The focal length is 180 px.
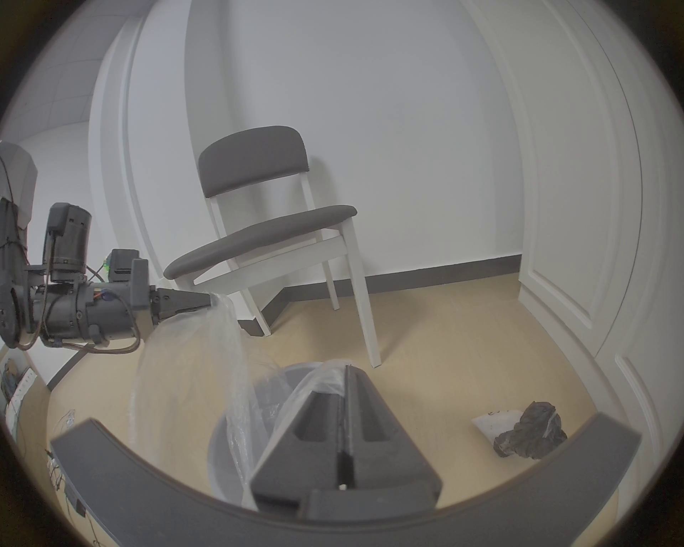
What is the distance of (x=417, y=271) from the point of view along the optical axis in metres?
0.797

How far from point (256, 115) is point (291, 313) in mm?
963

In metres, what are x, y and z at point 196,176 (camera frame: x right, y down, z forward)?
(-0.533, -0.355, 0.508)

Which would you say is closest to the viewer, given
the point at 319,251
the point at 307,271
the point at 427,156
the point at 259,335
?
the point at 319,251

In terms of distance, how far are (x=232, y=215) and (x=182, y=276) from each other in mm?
462

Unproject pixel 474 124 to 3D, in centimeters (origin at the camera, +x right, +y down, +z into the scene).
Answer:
(51.5, -58.6, 49.5)

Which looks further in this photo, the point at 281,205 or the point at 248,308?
the point at 281,205

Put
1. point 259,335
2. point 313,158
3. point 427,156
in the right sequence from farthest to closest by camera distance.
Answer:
point 259,335
point 313,158
point 427,156

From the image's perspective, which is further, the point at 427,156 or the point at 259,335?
the point at 259,335

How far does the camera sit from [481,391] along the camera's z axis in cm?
32.9

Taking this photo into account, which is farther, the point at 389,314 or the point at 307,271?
the point at 307,271

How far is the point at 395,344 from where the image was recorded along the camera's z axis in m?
0.554

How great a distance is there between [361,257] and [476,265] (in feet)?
1.739

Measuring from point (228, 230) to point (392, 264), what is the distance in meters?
0.684

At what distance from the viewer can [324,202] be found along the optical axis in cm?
75.3

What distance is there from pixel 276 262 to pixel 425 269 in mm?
674

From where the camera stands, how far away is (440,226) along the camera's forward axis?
70.0cm

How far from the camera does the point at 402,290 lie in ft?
2.768

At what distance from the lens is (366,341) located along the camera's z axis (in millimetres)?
473

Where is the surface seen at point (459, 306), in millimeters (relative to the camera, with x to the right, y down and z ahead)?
(447, 122, 630)

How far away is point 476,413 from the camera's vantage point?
0.286 metres

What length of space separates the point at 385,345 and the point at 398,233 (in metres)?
0.453

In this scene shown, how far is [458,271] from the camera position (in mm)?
755
